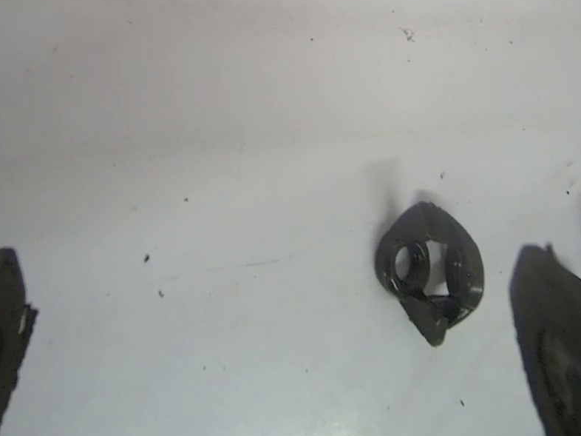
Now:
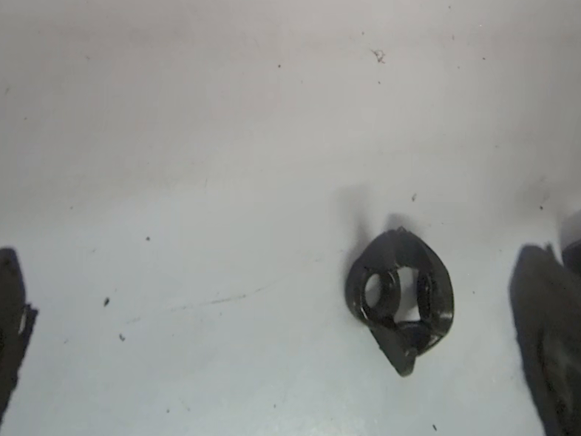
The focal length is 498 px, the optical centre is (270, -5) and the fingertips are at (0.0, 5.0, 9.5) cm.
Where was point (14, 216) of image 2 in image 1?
[49, 174]
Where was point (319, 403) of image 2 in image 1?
[349, 370]
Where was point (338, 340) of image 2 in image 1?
[368, 309]
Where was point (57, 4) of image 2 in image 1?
out of view
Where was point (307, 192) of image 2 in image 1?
[337, 164]
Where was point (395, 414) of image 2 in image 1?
[424, 385]
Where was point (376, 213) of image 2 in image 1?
[405, 188]
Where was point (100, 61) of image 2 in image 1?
[138, 27]
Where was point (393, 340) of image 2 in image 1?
[424, 310]
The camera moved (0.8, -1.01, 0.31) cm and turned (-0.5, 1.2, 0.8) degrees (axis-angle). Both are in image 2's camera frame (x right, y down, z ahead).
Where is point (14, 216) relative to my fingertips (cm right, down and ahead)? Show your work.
In image 1: (49, 174)
Lens distortion: small
Corrected for the turn = (49, 174) rotated by (0.5, -1.2, -0.8) degrees = (40, 174)
Disparity in y = 174 - 216 = -42 px
Pixels from centre = 174 - (-5) = 179 px
Depth = (focal length * move down - pixels from centre * move ahead) / disparity = (498 * (-1.01) - 179 * 0.31) / (-42) = (-502.98 - 55.49) / (-42) = -558.47 / (-42) = 13.3 cm
Right of the camera ~ -6.8 cm
Down from the camera ~ 5.5 cm
Offset = (right, down, depth) - fingertips = (-6.8, 5.5, 13.3) - (0.0, 5.0, 9.5) = (-6.8, 0.5, 3.8) cm
Between the fingers? no
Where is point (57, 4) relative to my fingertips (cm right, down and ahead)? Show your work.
In image 1: out of view, so can't triangulate
Depth ~ 14.3 cm
Right of the camera = (x - centre x) * depth / focal length = (57 - 270) * 14.3 / 498 = -6.1 cm
Down from the camera = (y - centre y) * depth / focal length = (4 - (-5)) * 14.3 / 498 = 0.3 cm
Offset = (right, down, depth) - fingertips = (-6.1, 0.3, 14.3) - (0.0, 5.0, 9.5) = (-6.1, -4.7, 4.8) cm
Between the fingers? no
